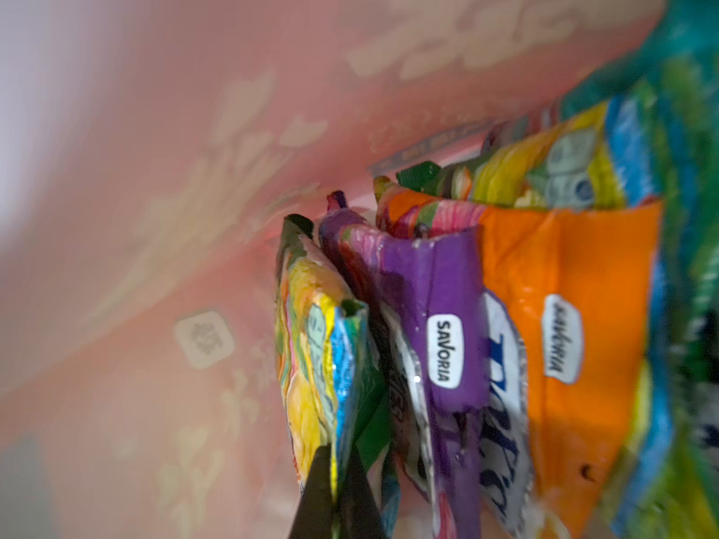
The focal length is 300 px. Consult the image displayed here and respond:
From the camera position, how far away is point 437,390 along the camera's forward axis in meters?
0.084

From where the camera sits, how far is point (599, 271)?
6.8 centimetres

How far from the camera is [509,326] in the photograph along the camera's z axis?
3.21 inches

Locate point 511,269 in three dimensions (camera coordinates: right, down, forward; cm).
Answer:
(3.7, 0.0, 7.7)

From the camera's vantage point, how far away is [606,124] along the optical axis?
0.233 ft

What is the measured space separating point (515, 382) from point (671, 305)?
36 mm

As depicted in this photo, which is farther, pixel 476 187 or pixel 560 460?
pixel 476 187

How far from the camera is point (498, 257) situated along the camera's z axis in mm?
79

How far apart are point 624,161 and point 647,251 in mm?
18

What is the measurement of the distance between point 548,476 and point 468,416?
0.025 metres

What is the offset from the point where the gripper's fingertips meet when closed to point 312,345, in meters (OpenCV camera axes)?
(-0.008, -0.035, -0.008)

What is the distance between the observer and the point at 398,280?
0.088 metres

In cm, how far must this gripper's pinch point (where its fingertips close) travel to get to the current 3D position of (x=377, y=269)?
5.6

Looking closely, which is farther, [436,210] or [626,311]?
[436,210]

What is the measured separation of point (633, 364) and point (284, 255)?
10.6cm

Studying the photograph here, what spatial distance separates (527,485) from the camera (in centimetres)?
8.6

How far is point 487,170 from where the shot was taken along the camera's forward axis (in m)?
0.098

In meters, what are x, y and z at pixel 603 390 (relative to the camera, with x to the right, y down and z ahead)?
(0.058, 0.027, 0.074)

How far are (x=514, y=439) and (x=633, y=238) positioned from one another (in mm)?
56

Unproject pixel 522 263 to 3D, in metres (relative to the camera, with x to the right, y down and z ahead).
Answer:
(0.039, -0.001, 0.076)

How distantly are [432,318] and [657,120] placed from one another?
57 millimetres

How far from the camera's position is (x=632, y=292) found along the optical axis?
0.068 m
